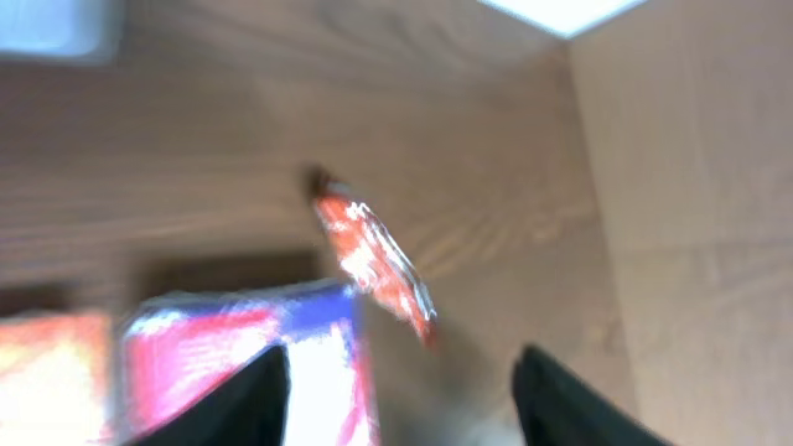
Check: the wrapper at (196, 333) lies to the left of the end effector?
yes
Can you tell how far the wrapper at (196, 333) is from the camera? Use mm.
204 mm
